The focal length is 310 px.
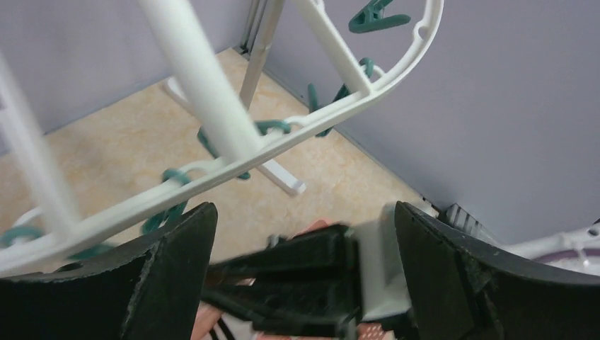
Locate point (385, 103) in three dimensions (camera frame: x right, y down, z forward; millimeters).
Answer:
(201, -166, 765)

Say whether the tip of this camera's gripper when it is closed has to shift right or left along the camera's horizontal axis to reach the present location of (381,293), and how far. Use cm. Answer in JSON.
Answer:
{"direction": "right", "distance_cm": 4.5}

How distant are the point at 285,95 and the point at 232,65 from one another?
15.4 centimetres

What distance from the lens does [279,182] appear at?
24.81 inches

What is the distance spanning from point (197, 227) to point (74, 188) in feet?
1.59

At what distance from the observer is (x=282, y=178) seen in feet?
2.07

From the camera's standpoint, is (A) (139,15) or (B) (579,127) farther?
(B) (579,127)

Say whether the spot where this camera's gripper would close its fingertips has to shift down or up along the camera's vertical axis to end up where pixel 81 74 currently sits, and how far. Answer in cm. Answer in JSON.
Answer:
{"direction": "up", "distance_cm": 18.0}

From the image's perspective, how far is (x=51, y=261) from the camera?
139mm

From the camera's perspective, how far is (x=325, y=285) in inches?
7.27

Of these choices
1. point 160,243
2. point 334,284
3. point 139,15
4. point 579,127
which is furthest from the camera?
point 579,127

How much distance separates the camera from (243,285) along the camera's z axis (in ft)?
0.65

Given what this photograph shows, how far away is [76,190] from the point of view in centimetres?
48.2

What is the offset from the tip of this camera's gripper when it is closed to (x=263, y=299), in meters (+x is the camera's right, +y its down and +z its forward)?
(-0.026, 0.062, 0.043)

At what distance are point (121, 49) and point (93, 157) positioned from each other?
0.654 feet

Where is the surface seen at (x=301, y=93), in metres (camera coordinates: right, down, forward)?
(-0.011, -0.207, 0.825)

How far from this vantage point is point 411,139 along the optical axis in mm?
784

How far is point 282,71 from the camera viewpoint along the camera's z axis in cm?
88.0

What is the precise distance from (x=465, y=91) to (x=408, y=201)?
286mm

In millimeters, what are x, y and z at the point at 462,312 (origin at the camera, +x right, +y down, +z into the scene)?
(44, 39, 84)

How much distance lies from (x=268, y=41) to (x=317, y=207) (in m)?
0.34

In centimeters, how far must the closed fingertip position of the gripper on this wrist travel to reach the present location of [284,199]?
48.1

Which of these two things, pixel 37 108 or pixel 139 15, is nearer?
pixel 37 108

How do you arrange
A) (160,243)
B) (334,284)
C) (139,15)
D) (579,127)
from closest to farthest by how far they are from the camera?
(160,243)
(334,284)
(139,15)
(579,127)

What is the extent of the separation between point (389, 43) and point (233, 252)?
1.788 ft

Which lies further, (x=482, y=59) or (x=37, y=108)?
(x=482, y=59)

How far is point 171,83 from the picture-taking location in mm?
651
